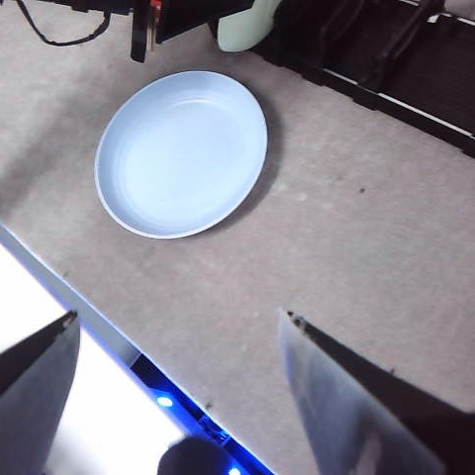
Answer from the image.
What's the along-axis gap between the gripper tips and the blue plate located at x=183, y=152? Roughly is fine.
39 cm.
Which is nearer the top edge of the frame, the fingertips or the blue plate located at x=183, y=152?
The blue plate located at x=183, y=152.
